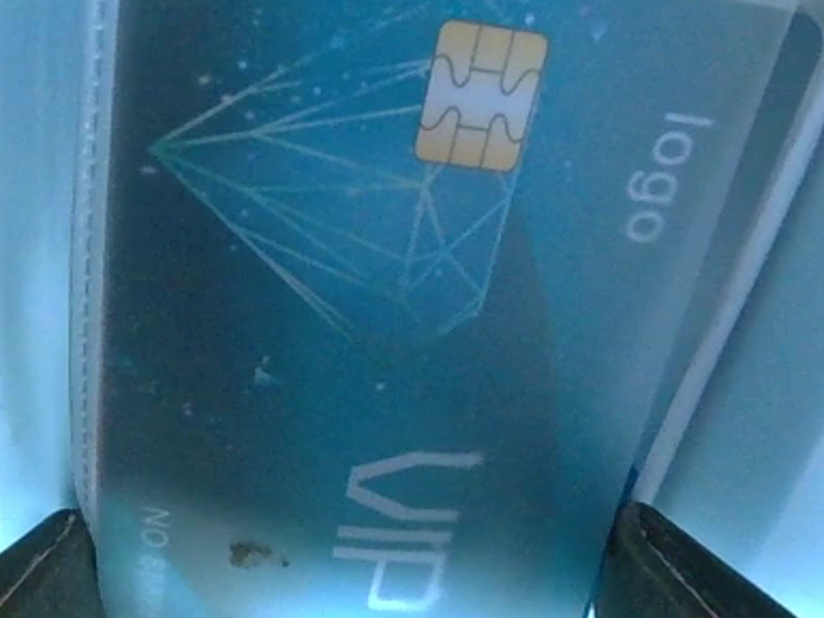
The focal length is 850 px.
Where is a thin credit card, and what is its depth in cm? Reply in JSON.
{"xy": [420, 178], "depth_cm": 6.7}
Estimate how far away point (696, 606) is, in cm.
6.7
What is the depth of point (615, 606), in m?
0.08
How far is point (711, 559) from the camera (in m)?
0.07
